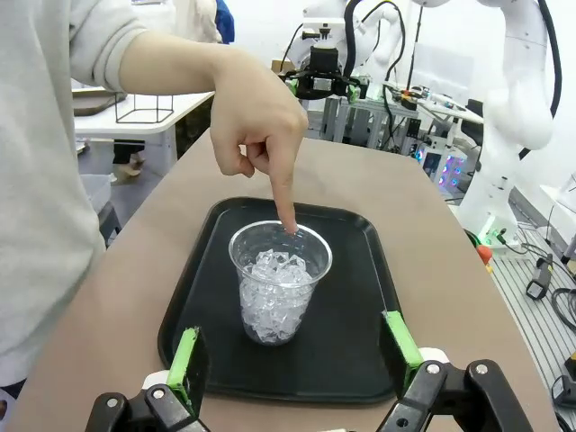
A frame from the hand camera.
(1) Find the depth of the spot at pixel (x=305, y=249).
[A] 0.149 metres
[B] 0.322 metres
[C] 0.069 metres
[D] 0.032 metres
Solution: B
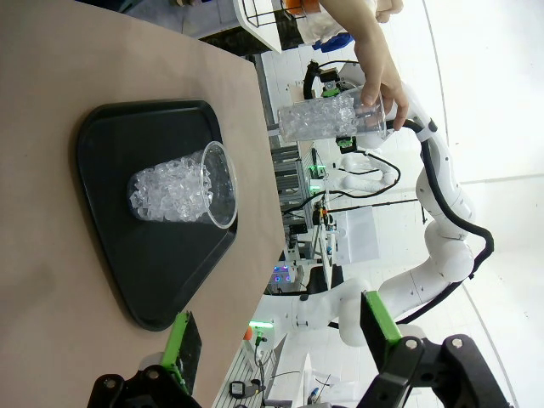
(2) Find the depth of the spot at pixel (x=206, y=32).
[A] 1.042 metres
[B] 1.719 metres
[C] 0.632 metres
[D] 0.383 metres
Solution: A
